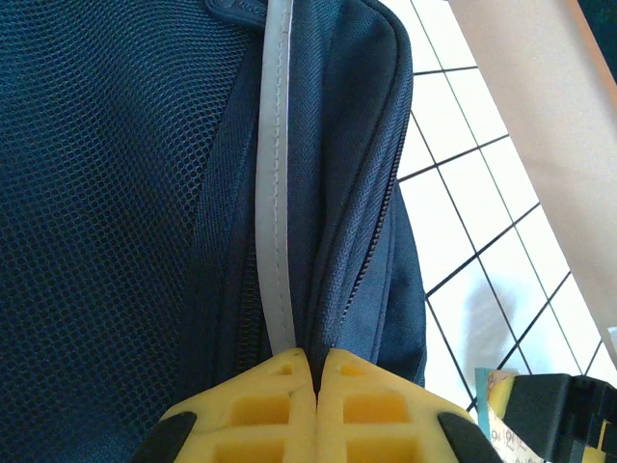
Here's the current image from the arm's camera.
[request] Please verify whether the lens is less than 30 centimetres from the backpack located at [116, 193].
[reply] Yep
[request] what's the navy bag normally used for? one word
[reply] Carrying
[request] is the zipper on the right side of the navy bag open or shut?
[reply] It looks shut.
[request] From this vantage point, how far off is the spot at [102, 113]?
[reply] Depth: 13.7 centimetres.
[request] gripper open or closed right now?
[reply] The gripper is closed, with its two fingers together.
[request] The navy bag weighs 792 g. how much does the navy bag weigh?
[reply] 792 g
